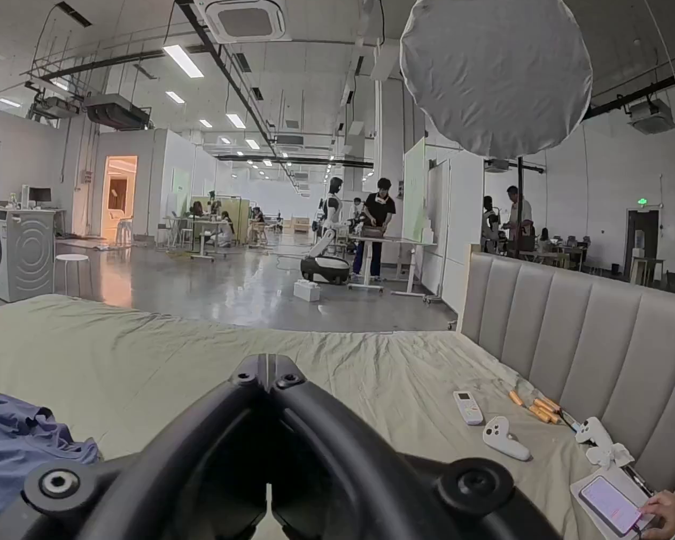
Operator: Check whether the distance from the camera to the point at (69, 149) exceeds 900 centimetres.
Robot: No
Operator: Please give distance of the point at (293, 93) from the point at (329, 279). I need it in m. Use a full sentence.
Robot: The straight-line distance between the point at (293, 93) and the point at (329, 279) is 6.00 metres.
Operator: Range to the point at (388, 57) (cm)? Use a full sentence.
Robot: The point at (388, 57) sits 385 centimetres from the camera.
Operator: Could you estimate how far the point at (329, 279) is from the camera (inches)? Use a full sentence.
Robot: In camera coordinates, the point at (329, 279) has a depth of 171 inches.
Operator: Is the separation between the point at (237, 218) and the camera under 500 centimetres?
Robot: No
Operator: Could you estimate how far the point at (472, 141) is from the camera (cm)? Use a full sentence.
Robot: Seen from the camera, the point at (472, 141) lies at a depth of 125 centimetres.
